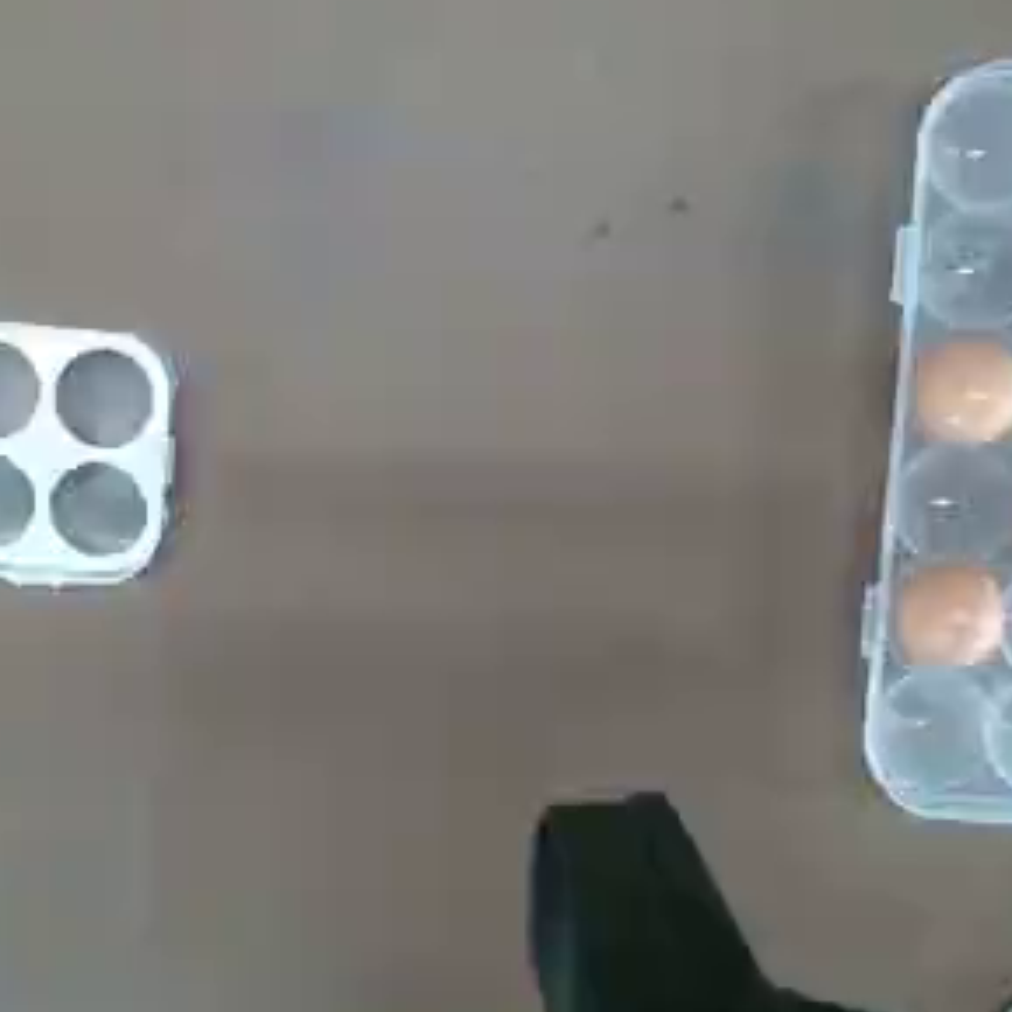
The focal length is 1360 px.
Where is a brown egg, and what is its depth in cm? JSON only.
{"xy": [947, 604], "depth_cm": 53.5}
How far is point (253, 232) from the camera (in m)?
0.571
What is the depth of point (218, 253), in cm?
57.2
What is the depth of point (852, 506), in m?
0.574
